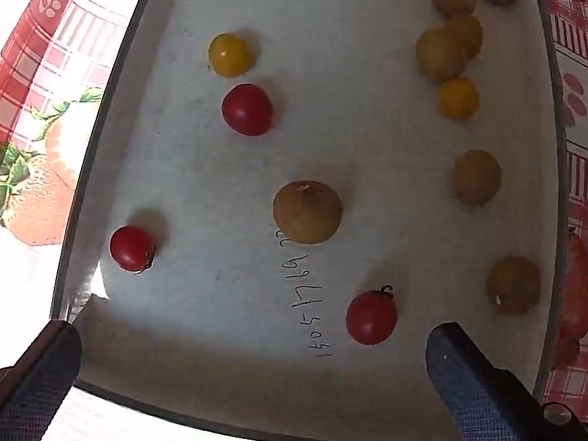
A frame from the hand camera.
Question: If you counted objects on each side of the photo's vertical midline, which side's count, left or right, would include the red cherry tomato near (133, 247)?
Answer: left

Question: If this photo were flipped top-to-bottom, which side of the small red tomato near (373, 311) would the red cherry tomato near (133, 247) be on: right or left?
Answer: left

